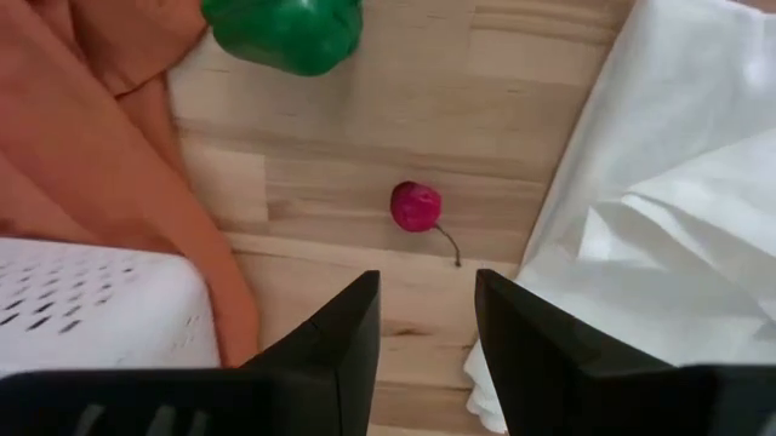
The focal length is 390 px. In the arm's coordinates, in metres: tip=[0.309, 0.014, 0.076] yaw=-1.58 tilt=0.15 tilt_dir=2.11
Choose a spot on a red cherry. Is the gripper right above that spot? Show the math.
Red cherry: pixel (416, 200)
Spot straight below the gripper: (442, 181)
Offset right in the image ≈ -0.011 m
Offset up in the image ≈ -0.004 m
Image right, in the arm's axes = (cos(yaw), sin(yaw)) = (cos(-1.58), sin(-1.58)) = (-0.009, -1.000)
Image up, in the arm's axes = (-sin(yaw), cos(yaw)) = (1.000, -0.009)
Move = offset right · image right + offset up · image up = -0.011 · (-0.009, -1.000) + (-0.004) · (1.000, -0.009) = (-0.004, 0.011) m
Goal = tip + move = (0.309, 0.014) + (-0.004, 0.011) = (0.305, 0.025) m
Distance to move = √((-0.004)² + 0.011²) = 0.012 m
Lined up (within 0.02 m)? 0.012 < 0.02, so yes
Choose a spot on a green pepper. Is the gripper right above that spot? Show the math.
Green pepper: pixel (295, 35)
Spot straight below the gripper: (442, 181)
Offset right in the image ≈ -0.050 m
Offset up in the image ≈ 0.063 m
Image right, in the arm's axes = (cos(yaw), sin(yaw)) = (cos(-1.58), sin(-1.58)) = (-0.009, -1.000)
Image up, in the arm's axes = (-sin(yaw), cos(yaw)) = (1.000, -0.009)
Move = offset right · image right + offset up · image up = -0.050 · (-0.009, -1.000) + 0.063 · (1.000, -0.009) = (0.063, 0.049) m
Goal = tip + move = (0.309, 0.014) + (0.063, 0.049) = (0.372, 0.063) m
Distance to move = √(0.063² + 0.049²) = 0.080 m
Lined up (within 0.02 m)? 0.080 ≥ 0.02, so no
